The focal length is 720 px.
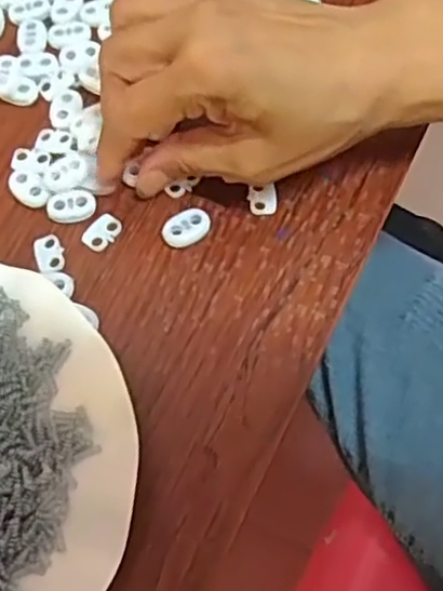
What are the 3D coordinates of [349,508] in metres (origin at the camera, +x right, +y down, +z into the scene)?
(0.091, 0.152, 0.509)

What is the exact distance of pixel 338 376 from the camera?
0.471 meters

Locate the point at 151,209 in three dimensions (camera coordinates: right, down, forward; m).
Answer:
(-0.033, -0.040, 0.341)

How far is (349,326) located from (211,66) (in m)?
0.238

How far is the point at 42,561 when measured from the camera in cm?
26.2

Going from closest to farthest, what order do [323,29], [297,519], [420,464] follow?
[323,29], [420,464], [297,519]

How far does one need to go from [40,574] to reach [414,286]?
30.5 cm

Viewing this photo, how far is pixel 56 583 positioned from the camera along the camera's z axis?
257 millimetres

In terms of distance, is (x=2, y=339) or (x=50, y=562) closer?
(x=50, y=562)

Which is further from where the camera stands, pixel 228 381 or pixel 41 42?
pixel 41 42

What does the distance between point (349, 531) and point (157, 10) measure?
0.363 meters

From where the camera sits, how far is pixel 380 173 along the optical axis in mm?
350

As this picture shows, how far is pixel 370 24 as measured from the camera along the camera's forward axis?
0.295 m

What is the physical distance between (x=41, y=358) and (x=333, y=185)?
0.524 ft

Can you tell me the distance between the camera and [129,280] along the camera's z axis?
1.082 ft

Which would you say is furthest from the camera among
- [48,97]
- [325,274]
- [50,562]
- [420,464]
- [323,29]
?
[420,464]

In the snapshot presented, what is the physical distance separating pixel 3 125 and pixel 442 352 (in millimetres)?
288

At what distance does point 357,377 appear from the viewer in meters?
0.465

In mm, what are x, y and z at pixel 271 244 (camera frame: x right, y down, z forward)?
(23, -23, 337)

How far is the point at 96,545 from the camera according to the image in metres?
0.260

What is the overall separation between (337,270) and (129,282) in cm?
9.6

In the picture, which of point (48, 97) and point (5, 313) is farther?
point (48, 97)

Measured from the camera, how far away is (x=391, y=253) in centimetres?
49.0
